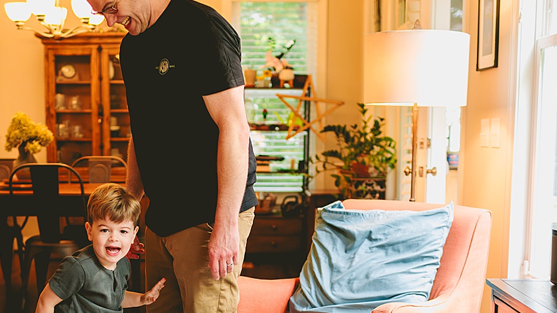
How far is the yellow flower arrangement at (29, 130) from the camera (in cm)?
500.4
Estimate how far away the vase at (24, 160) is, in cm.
505.1
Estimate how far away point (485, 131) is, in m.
3.039
